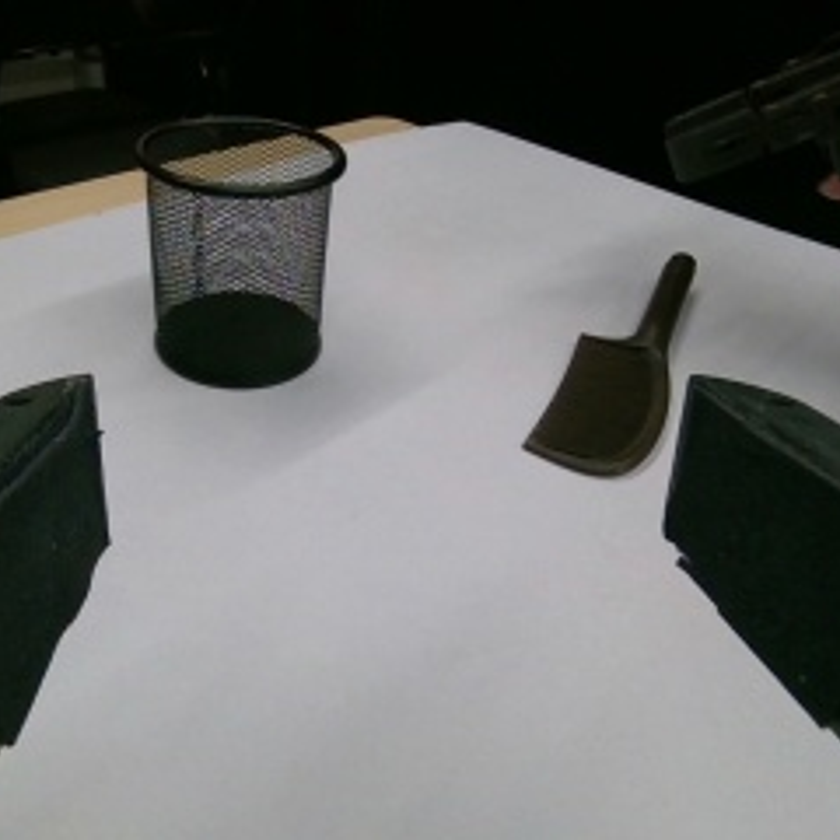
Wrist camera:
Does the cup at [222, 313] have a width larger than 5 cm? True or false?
true
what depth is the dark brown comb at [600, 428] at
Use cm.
Depth: 34.6 cm.
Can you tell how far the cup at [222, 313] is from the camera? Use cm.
That's 33.3 cm.
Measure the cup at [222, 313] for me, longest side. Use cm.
It measures roughly 12.8 cm.
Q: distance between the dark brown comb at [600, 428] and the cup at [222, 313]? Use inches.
About 7.0 in apart.
